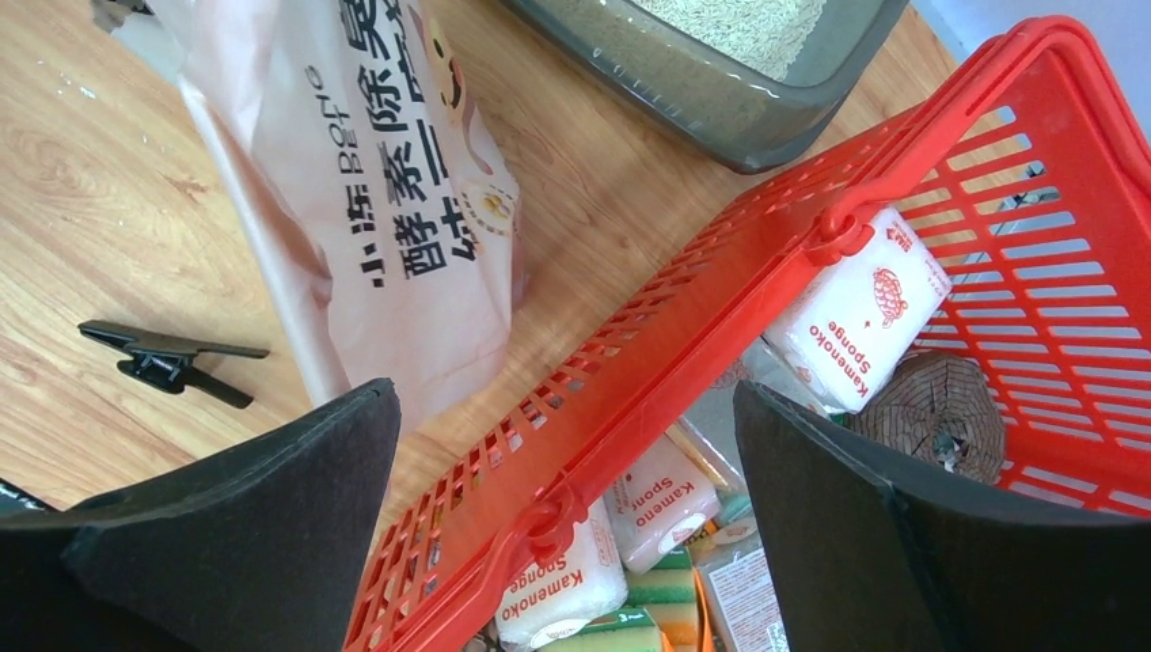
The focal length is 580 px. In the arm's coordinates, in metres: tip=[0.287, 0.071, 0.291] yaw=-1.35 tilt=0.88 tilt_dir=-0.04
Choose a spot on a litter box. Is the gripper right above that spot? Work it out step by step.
Litter box: at (753, 116)
Where the gripper would land: (447, 335)
Offset right in the image ≈ 0.179 m
Offset up in the image ≈ 0.138 m
Image right, in the arm's axes = (cos(yaw), sin(yaw)) = (cos(-1.35), sin(-1.35)) = (0.219, -0.976)
Image up, in the arm's axes = (-sin(yaw), cos(yaw)) = (0.976, 0.219)
Move = offset right · image right + offset up · image up = 0.179 · (0.219, -0.976) + 0.138 · (0.976, 0.219) = (0.174, -0.144) m
Target = tip + move = (0.287, 0.071) + (0.174, -0.144) = (0.461, -0.073) m
Length of the move = √(0.174² + (-0.144)²) = 0.226 m
Lined up (within 0.02 m)? 0.226 ≥ 0.02, so no
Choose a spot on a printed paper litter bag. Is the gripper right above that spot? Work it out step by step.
Printed paper litter bag: at (365, 247)
Where the gripper would land: (447, 335)
Offset right in the image ≈ -0.046 m
Offset up in the image ≈ 0.042 m
Image right, in the arm's axes = (cos(yaw), sin(yaw)) = (cos(-1.35), sin(-1.35)) = (0.219, -0.976)
Image up, in the arm's axes = (-sin(yaw), cos(yaw)) = (0.976, 0.219)
Move = offset right · image right + offset up · image up = -0.046 · (0.219, -0.976) + 0.042 · (0.976, 0.219) = (0.031, 0.054) m
Target = tip + move = (0.287, 0.071) + (0.031, 0.054) = (0.318, 0.125) m
Length of the move = √(0.031² + 0.054²) = 0.062 m
Lined up (within 0.02 m)? 0.062 ≥ 0.02, so no
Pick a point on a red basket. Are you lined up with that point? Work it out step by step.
Red basket: at (1044, 313)
Where the gripper would land: (447, 335)
Offset right in the image ≈ 0.330 m
Offset up in the image ≈ 0.016 m
Image right, in the arm's axes = (cos(yaw), sin(yaw)) = (cos(-1.35), sin(-1.35)) = (0.219, -0.976)
Image up, in the arm's axes = (-sin(yaw), cos(yaw)) = (0.976, 0.219)
Move = offset right · image right + offset up · image up = 0.330 · (0.219, -0.976) + 0.016 · (0.976, 0.219) = (0.088, -0.319) m
Target = tip + move = (0.287, 0.071) + (0.088, -0.319) = (0.375, -0.248) m
Length of the move = √(0.088² + (-0.319)²) = 0.331 m
Lined up (within 0.02 m)? 0.331 ≥ 0.02, so no
